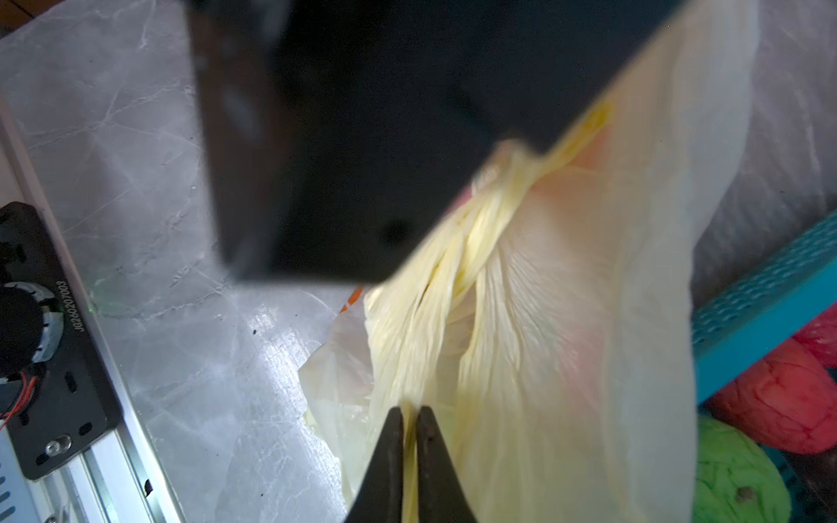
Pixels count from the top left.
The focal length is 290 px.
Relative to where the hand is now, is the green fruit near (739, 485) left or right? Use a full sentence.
With respect to the fingers, the green fruit near (739, 485) is located on the right.

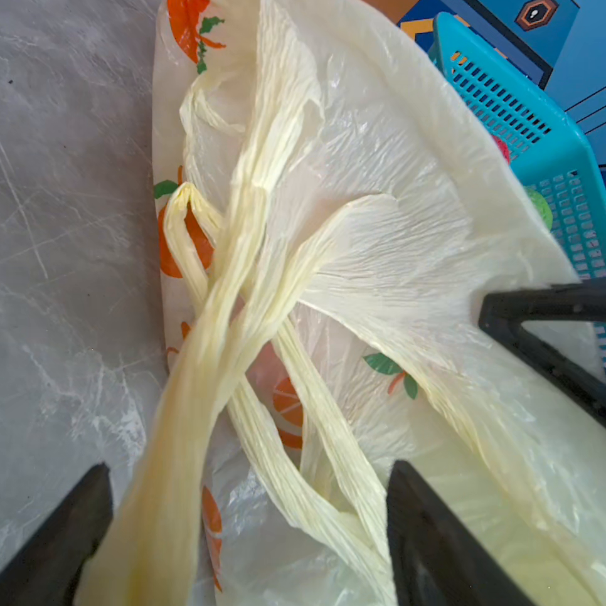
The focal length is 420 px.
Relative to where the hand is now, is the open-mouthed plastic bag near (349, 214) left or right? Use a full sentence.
With respect to the fingers, the open-mouthed plastic bag near (349, 214) is located on the right.

